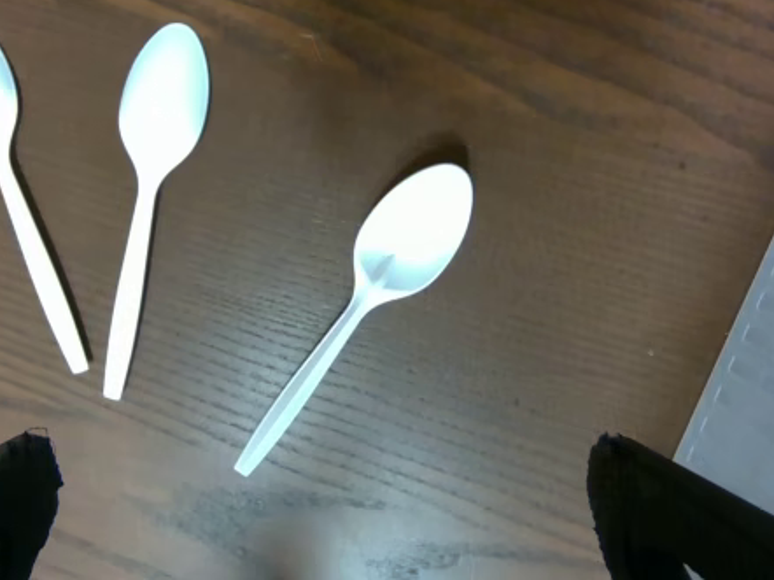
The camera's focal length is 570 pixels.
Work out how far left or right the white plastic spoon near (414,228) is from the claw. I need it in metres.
The sideways correction needed to align the end effector with the white plastic spoon near (414,228) is 0.039m right.

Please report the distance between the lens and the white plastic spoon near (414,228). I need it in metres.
The estimated depth of the white plastic spoon near (414,228) from the camera is 0.228m.

